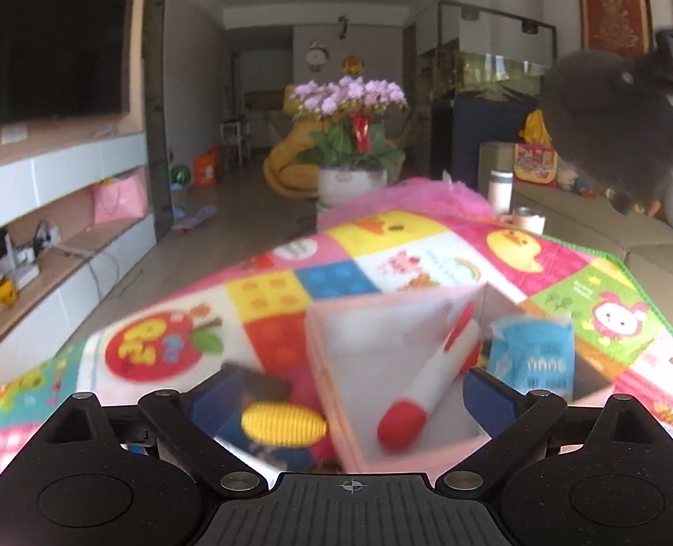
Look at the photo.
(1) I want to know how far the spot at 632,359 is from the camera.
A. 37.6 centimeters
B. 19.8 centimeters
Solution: A. 37.6 centimeters
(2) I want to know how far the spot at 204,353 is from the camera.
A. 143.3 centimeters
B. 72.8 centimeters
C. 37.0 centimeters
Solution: C. 37.0 centimeters
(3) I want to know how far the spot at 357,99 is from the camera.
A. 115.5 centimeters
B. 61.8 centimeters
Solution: A. 115.5 centimeters
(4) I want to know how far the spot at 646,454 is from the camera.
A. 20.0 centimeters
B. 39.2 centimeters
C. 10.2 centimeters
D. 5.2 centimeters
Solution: D. 5.2 centimeters
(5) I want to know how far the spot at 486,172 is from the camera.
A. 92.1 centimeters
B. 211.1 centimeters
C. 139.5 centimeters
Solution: B. 211.1 centimeters
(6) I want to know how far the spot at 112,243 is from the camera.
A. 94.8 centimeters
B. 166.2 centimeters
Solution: B. 166.2 centimeters
